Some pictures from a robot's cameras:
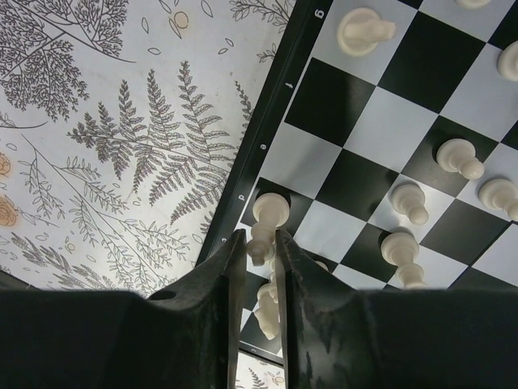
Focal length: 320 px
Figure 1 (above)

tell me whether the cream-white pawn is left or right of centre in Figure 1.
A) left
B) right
B

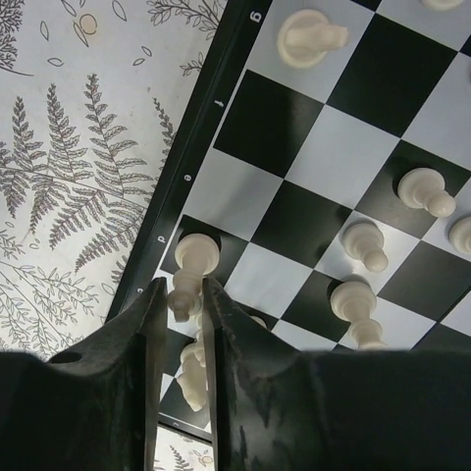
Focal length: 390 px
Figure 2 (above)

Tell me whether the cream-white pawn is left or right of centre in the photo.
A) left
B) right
B

